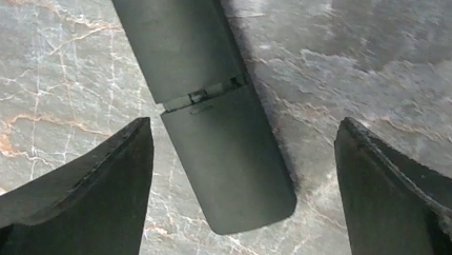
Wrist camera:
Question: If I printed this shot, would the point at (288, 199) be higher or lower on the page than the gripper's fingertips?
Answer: lower

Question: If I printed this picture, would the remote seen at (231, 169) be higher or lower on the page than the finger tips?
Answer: lower

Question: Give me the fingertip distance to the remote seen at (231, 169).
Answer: roughly 1.3 inches

